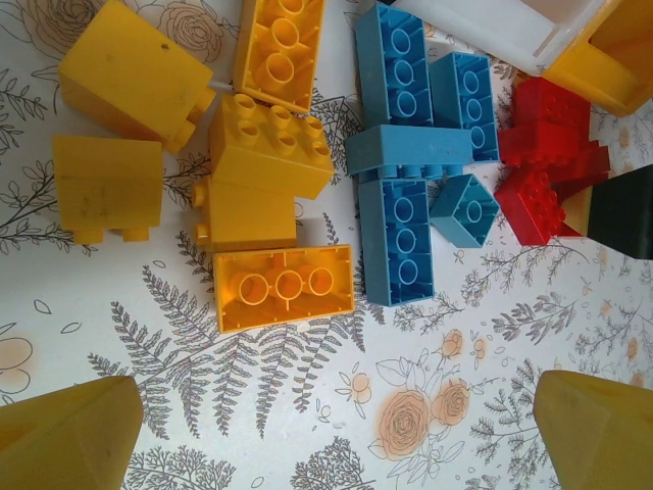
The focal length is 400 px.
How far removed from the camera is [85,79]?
0.409 ft

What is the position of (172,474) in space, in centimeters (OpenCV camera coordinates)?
(-6.7, 9.7, 16.7)

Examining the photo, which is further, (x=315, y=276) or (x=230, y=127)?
(x=315, y=276)

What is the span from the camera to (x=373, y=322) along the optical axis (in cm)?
22.2

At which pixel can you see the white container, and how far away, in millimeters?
(490, 20), 218 millimeters

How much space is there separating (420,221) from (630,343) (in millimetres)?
311

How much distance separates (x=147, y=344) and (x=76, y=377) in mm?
27

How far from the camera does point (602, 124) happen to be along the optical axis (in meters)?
0.355

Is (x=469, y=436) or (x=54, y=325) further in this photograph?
(x=469, y=436)

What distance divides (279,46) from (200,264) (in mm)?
100

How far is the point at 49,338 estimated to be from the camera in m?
0.145

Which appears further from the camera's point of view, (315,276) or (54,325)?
(315,276)

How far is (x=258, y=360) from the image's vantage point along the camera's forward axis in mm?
187

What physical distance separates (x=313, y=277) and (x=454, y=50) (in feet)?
0.597

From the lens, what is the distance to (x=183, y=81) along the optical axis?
0.458ft

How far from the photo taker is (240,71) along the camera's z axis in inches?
6.49

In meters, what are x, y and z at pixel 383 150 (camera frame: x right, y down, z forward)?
(0.025, -0.045, 0.186)

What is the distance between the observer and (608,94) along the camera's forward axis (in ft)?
0.956
